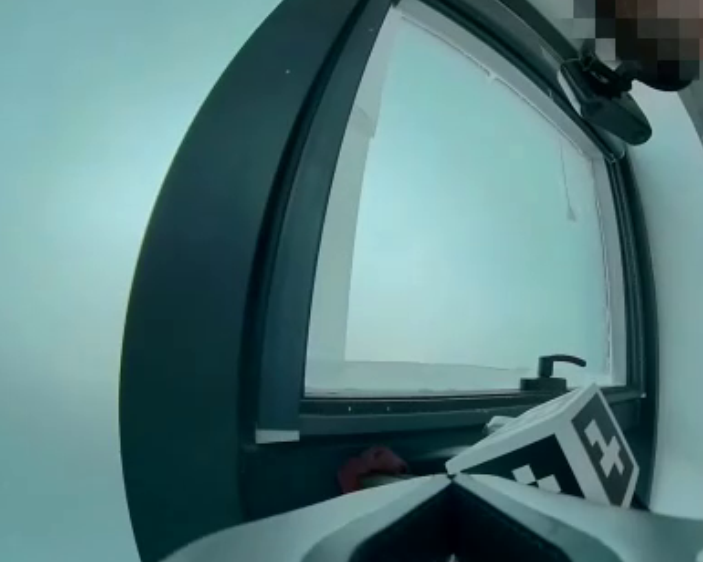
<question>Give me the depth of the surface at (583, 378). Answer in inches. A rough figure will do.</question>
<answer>17 in.</answer>
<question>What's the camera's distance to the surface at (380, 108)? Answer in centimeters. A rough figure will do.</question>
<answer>42 cm.</answer>
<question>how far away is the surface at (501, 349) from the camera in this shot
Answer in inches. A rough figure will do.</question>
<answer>15 in.</answer>
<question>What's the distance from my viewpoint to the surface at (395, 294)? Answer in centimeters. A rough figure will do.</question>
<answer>35 cm.</answer>
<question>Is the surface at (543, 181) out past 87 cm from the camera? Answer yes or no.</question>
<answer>No.</answer>
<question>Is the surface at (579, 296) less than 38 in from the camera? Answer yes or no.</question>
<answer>Yes.</answer>
